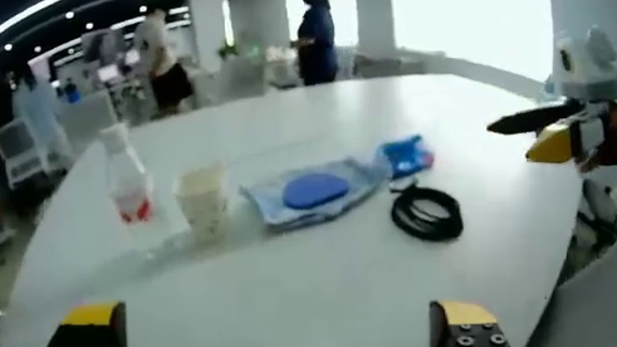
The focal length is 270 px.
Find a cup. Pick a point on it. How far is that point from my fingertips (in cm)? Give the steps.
Where the fingertips would meet: pixel (270, 295), depth ≈ 12.4 cm
Cup: pixel (199, 186), depth ≈ 33.7 cm
Forward = object depth - fingertip depth = 33.7 - 12.4 = 21.3 cm
Right of the fingertips ≈ -9.7 cm
Down from the fingertips ≈ -5.8 cm
Straight-line distance = sqrt(forward^2 + right^2 + down^2) = sqrt(21.3^2 + (-9.7)^2 + (-5.8)^2) = 24.1 cm
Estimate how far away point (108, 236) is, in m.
0.37
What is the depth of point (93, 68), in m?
2.35
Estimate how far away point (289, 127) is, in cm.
70.6
